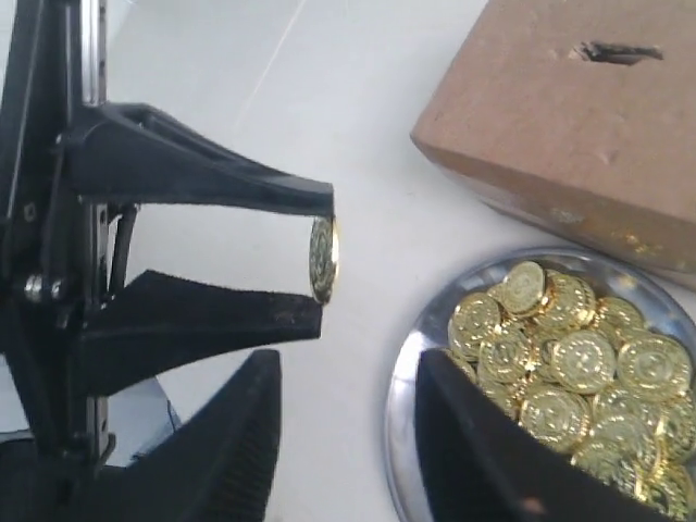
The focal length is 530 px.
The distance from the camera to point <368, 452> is 15.4 inches.
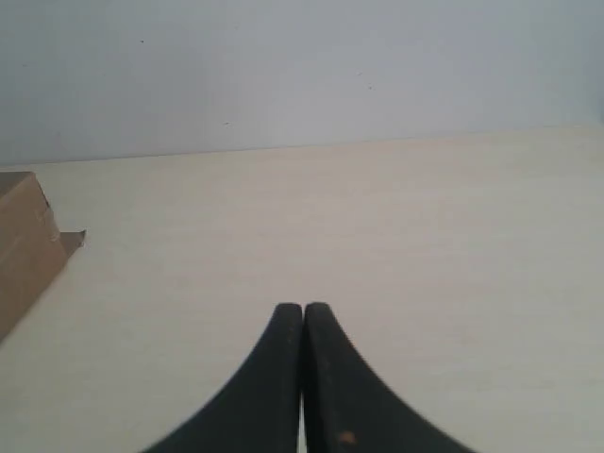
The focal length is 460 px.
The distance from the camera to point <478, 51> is 23.1 inches.
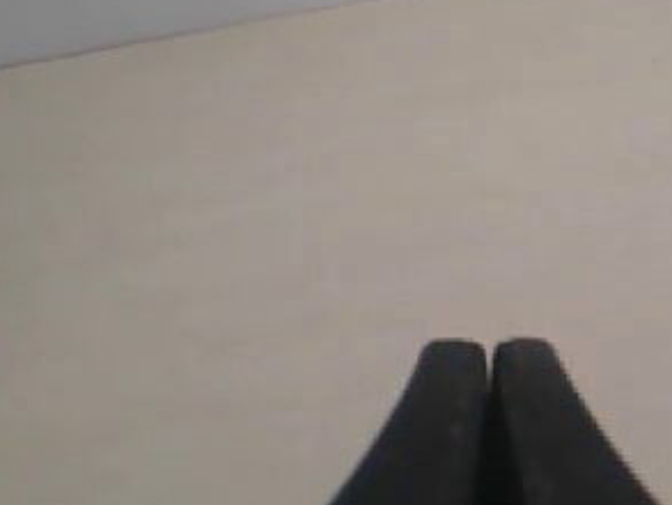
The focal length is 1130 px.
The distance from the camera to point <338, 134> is 21.6 inches.
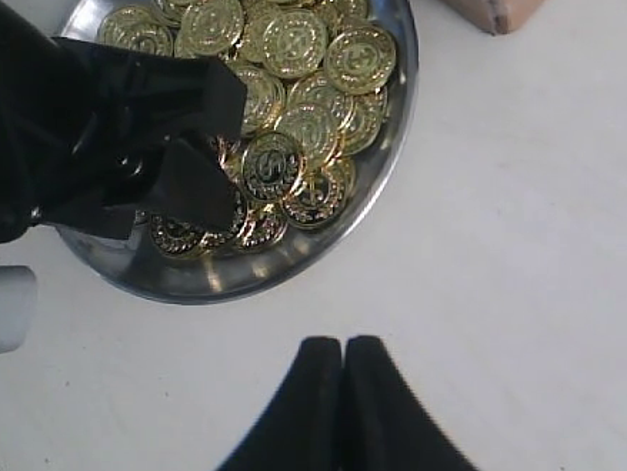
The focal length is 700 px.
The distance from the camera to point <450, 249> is 11.4 inches.
